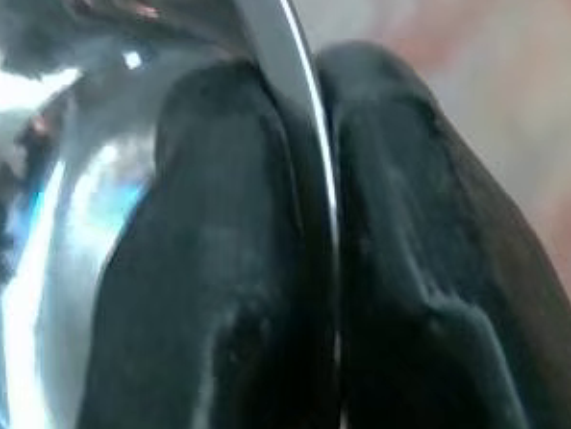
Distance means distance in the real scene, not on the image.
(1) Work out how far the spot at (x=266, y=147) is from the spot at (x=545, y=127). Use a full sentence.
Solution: The actual distance between the spot at (x=266, y=147) and the spot at (x=545, y=127) is close to 202 millimeters.
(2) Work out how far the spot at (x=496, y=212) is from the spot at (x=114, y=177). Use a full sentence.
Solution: The actual distance between the spot at (x=496, y=212) and the spot at (x=114, y=177) is close to 100 millimeters.
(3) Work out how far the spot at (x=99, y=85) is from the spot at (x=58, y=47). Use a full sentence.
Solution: The actual distance between the spot at (x=99, y=85) and the spot at (x=58, y=47) is close to 11 millimeters.
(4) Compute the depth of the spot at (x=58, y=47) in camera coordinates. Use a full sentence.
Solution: From the viewpoint of this photo, the spot at (x=58, y=47) is 150 millimeters away.
